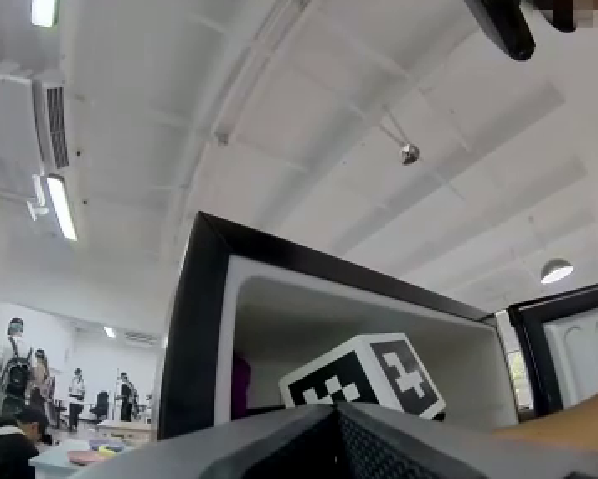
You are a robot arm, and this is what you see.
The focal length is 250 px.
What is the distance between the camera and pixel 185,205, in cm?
It's about 335.4 cm away.
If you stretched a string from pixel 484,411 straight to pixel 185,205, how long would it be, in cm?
roughly 365.9 cm
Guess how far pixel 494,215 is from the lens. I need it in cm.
Somewhere near 325.3 cm.
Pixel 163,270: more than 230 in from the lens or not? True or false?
false
